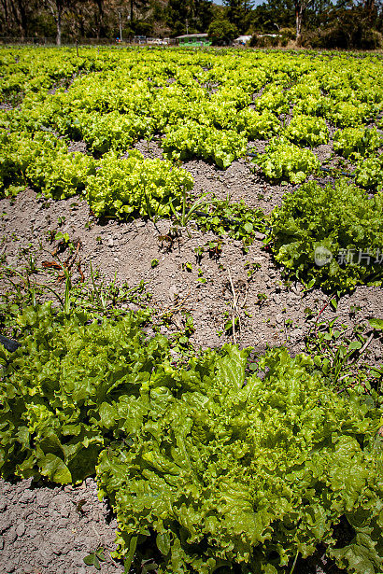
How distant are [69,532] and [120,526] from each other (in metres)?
0.60

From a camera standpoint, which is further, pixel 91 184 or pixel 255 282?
pixel 91 184

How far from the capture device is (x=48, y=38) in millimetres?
43515

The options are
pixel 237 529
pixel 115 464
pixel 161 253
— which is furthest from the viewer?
pixel 161 253

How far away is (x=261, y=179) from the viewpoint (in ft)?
20.2

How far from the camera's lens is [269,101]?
27.2ft

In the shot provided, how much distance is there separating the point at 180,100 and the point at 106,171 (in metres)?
3.60

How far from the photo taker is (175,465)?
108 inches

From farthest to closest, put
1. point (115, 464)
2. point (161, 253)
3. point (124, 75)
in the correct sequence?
point (124, 75), point (161, 253), point (115, 464)

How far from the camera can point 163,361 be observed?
354 centimetres

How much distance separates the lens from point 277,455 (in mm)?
2593

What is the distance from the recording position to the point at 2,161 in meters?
6.76

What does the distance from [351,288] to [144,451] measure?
287cm

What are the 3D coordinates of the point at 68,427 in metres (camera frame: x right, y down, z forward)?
(-0.90, 1.03, 3.05)

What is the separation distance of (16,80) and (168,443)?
1325 cm

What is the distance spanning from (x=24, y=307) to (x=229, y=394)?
2.76 m

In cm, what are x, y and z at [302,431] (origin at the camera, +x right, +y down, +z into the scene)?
(75, 97, 271)

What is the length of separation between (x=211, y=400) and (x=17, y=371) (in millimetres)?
1697

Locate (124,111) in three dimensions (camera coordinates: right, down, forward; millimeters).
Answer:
(-1516, -3999, 8721)

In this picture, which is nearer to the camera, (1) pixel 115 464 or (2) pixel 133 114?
(1) pixel 115 464

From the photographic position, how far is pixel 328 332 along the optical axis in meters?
4.18

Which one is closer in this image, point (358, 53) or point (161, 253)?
point (161, 253)

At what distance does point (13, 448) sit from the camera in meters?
3.30
